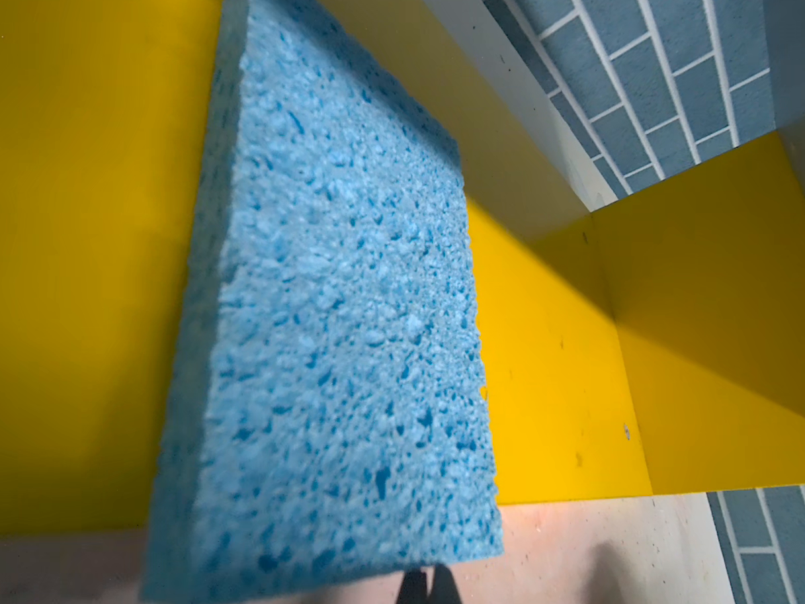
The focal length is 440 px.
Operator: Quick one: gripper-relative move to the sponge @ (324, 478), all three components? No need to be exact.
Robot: Left 2cm; up 4cm; back 1cm
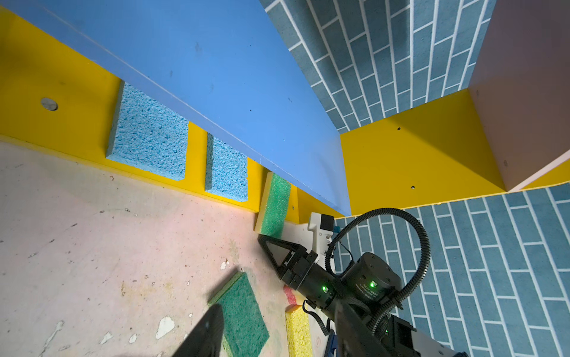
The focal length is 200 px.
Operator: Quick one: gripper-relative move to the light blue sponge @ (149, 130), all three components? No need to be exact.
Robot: Left 14cm; up 5cm; forward 17cm
